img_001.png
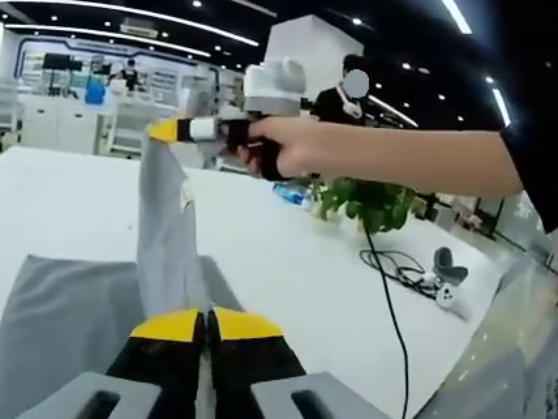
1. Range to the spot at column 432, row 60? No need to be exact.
About 353 centimetres.
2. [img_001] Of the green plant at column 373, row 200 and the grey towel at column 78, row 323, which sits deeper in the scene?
The green plant.
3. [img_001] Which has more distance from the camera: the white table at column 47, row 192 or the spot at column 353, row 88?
The spot at column 353, row 88.
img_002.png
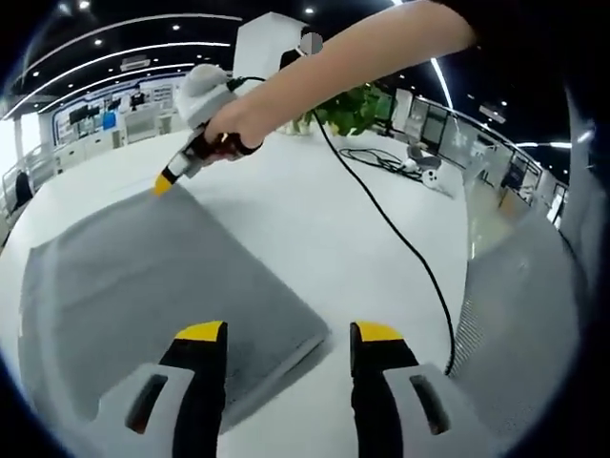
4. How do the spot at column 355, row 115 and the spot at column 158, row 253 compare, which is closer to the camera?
The spot at column 158, row 253.
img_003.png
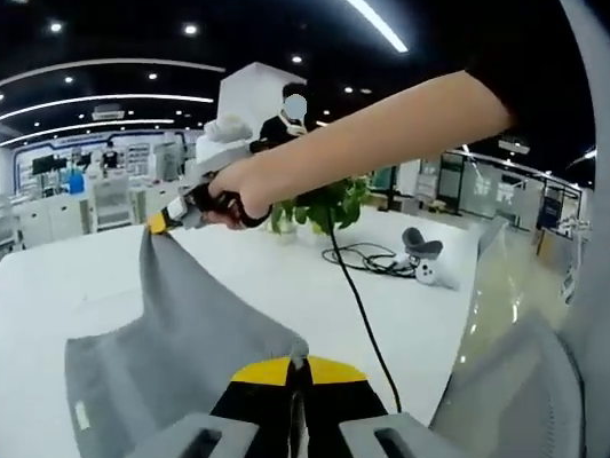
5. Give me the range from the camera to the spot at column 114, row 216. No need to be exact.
About 202 centimetres.
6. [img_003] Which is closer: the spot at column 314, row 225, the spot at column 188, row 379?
The spot at column 188, row 379.
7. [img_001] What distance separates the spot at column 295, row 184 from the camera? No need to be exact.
About 116 centimetres.
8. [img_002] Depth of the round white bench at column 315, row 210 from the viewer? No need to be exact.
About 30 centimetres.
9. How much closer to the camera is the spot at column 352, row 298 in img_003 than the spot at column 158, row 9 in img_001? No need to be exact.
323 centimetres.
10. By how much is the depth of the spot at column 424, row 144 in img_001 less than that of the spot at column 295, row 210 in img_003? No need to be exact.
54 centimetres.
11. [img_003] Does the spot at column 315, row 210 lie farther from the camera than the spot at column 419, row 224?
No.
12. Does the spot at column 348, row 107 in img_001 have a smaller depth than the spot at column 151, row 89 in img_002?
Yes.
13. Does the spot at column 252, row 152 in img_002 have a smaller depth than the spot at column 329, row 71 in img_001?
Yes.
